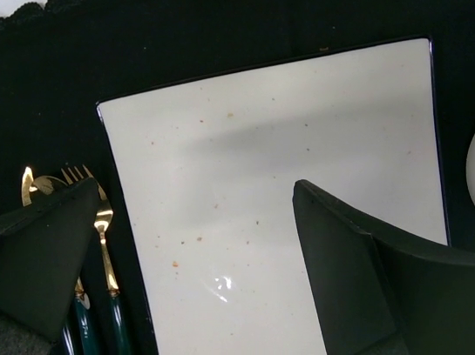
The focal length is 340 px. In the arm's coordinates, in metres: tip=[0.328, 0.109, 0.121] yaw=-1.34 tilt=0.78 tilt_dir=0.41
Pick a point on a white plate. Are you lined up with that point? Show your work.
White plate: at (213, 150)
Where the gripper would land, going straight down: (221, 158)
Error right in the image ~ -0.006 m
Error up in the image ~ 0.005 m
Image right, in the arm's axes = (cos(yaw), sin(yaw)) = (cos(-1.34), sin(-1.34)) = (0.229, -0.973)
Image up, in the arm's axes = (-sin(yaw), cos(yaw)) = (0.973, 0.229)
Move = error right * image right + error up * image up = -0.006 * (0.229, -0.973) + 0.005 * (0.973, 0.229) = (0.003, 0.007) m
Goal = tip + move = (0.328, 0.109) + (0.003, 0.007) = (0.331, 0.116) m
Length of the move = sqrt(0.003**2 + 0.007**2) = 0.008 m
Lined up (within 0.02 m)? 0.008 < 0.02, so yes
